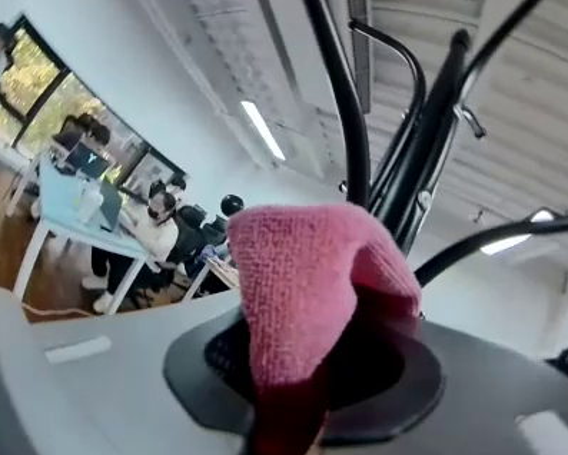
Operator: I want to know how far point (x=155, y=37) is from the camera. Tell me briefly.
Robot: Looks like 1.97 meters.
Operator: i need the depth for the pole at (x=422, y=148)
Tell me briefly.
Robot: About 0.13 meters from the camera.
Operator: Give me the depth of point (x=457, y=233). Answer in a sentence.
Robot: I'd estimate 2.60 meters.
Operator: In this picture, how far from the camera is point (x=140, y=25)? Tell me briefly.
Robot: 1.73 meters.
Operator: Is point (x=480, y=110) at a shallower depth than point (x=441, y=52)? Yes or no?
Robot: no
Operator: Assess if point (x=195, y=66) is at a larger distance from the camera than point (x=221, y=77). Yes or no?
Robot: no
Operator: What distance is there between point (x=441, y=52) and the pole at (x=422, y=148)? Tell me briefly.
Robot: Around 1.66 meters, point to point.
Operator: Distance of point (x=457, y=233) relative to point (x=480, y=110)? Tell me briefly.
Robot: Estimated: 2.05 meters.
